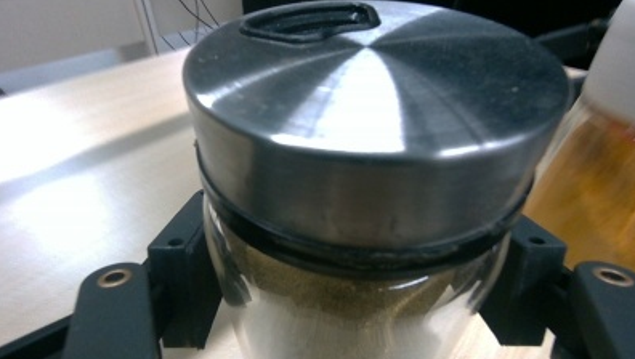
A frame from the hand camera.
what is distance of point 10,265 to the camera
(A) 184 mm (B) 262 mm (C) 129 mm
Answer: B
What's the camera depth reading for point 406,183?
(A) 12 mm (B) 6 mm (C) 24 mm (D) 48 mm
Answer: D
point 310,278 vs point 26,101, which is further away
(A) point 310,278 (B) point 26,101
Answer: B
Work out whether point 50,10 or the brushed steel lid at 372,106 is the more distant one.
(A) point 50,10 (B) the brushed steel lid at 372,106
Answer: A
Is point 510,262 nearer than 100 mm to the camera or not?
(A) No (B) Yes
Answer: B
Point 254,37 is how far from the camera?
(A) 121 mm (B) 334 mm (C) 73 mm (D) 201 mm
Answer: C
I want to know how far the brushed steel lid at 372,106 is from point 50,10.
(A) 1219 mm (B) 2471 mm (C) 1736 mm
Answer: C
